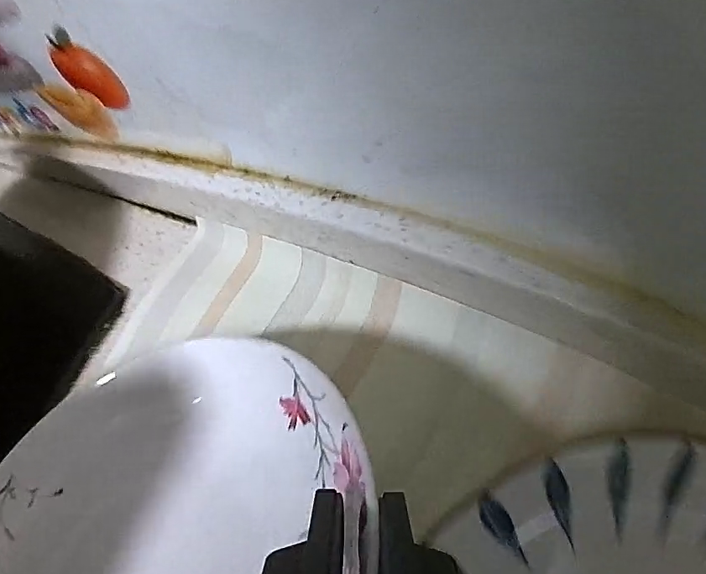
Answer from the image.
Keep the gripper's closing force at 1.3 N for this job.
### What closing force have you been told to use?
1.3 N

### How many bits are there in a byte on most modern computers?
Eight

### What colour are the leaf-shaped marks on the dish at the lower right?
Dark blue-grey

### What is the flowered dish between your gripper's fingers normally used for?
Serving food

### Depth reading at point column 582, row 159?
Around 120 mm

### ok so point column 623, row 460 and the striped mat near column 326, row 290, which one is further away from the camera in this shot
The striped mat near column 326, row 290

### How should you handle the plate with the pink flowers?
Grip it gently but firmly by the rim and keep it from knocking against anything hard.

